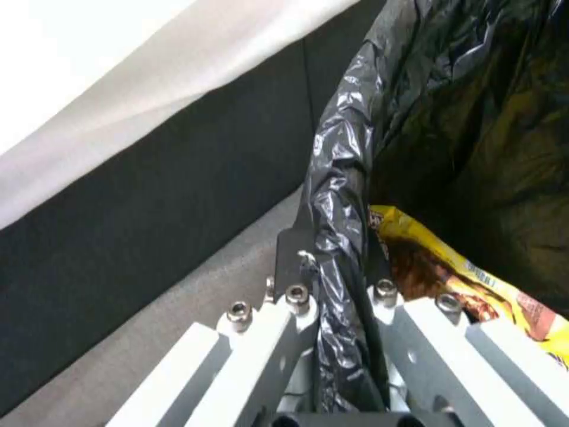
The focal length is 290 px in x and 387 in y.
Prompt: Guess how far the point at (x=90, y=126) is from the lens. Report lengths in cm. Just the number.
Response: 17

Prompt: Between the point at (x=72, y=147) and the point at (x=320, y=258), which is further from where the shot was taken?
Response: point at (x=72, y=147)

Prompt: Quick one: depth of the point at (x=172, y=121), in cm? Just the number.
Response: 22

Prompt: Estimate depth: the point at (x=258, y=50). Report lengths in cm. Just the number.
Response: 22

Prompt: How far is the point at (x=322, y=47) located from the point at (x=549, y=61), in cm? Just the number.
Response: 17

